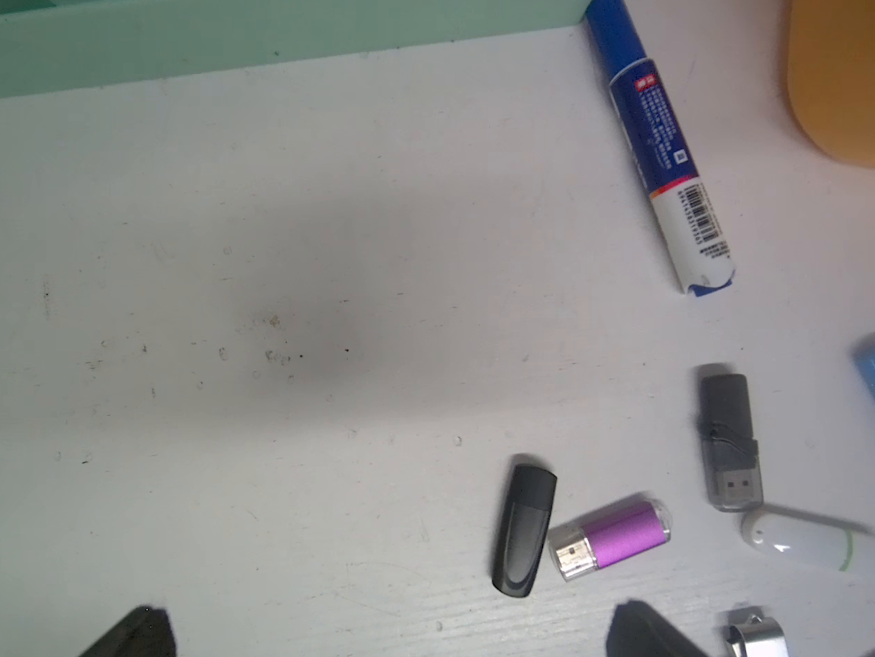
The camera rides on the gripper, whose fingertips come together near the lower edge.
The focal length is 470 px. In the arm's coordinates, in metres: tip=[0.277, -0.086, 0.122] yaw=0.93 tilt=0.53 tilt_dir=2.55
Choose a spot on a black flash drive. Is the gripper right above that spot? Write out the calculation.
Black flash drive: pixel (523, 531)
Going straight down, the gripper lands at: (402, 500)
Error right in the picture: about 0.051 m
Error up in the picture: about -0.010 m
Picture right, in the arm's axes = (cos(yaw), sin(yaw)) = (cos(0.93), sin(0.93)) = (0.598, 0.802)
Picture up, in the arm's axes = (-sin(yaw), cos(yaw)) = (-0.802, 0.598)
Move = error right * picture right + error up * picture up = 0.051 * (0.598, 0.802) + (-0.010) * (-0.802, 0.598) = (0.039, 0.035) m
Goal = tip + move = (0.277, -0.086) + (0.039, 0.035) = (0.316, -0.051) m
Length of the move = sqrt(0.039^2 + 0.035^2) = 0.052 m
Lined up (within 0.02 m)? 0.052 >= 0.02, so no
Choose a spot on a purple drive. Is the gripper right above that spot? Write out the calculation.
Purple drive: pixel (618, 536)
Going straight down, the gripper lands at: (402, 500)
Error right in the picture: about 0.091 m
Error up in the picture: about -0.013 m
Picture right, in the arm's axes = (cos(yaw), sin(yaw)) = (cos(0.93), sin(0.93)) = (0.598, 0.802)
Picture up, in the arm's axes = (-sin(yaw), cos(yaw)) = (-0.802, 0.598)
Move = error right * picture right + error up * picture up = 0.091 * (0.598, 0.802) + (-0.013) * (-0.802, 0.598) = (0.065, 0.065) m
Goal = tip + move = (0.277, -0.086) + (0.065, 0.065) = (0.342, -0.021) m
Length of the move = sqrt(0.065^2 + 0.065^2) = 0.092 m
Lined up (within 0.02 m)? 0.092 >= 0.02, so no
